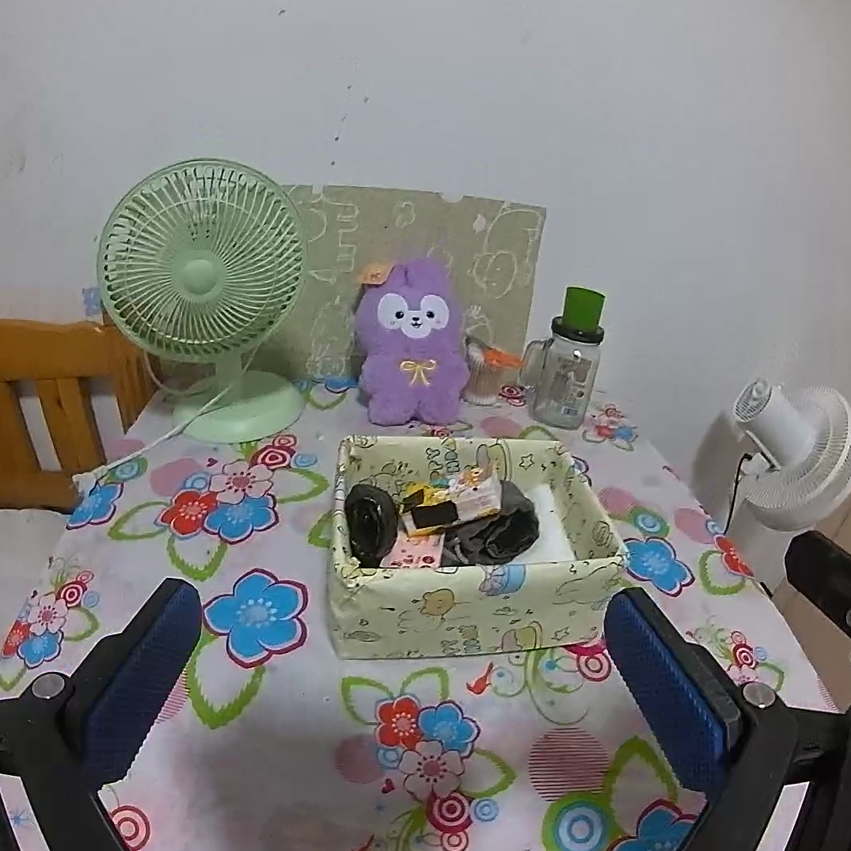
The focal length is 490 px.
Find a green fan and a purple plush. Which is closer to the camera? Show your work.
Green fan: pixel (203, 246), depth ≈ 39.8 cm
Purple plush: pixel (414, 371), depth ≈ 58.9 cm
Depths: 39.8 < 58.9
Closer to the camera: green fan
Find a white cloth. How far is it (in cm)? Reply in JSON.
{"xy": [0, 560], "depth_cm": 45.3}
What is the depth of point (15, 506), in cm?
74.4
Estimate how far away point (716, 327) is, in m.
0.731
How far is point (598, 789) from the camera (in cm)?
23.8
